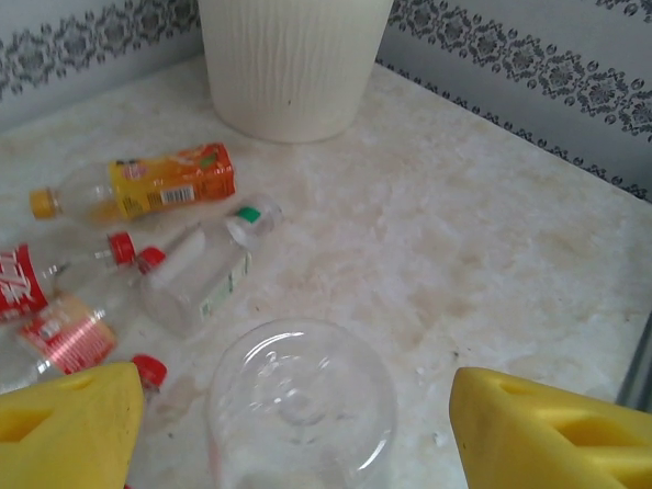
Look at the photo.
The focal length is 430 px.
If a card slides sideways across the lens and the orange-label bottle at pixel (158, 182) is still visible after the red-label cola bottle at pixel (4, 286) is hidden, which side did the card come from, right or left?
Left
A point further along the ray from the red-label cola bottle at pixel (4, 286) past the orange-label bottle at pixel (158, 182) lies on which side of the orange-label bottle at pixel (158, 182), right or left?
Right
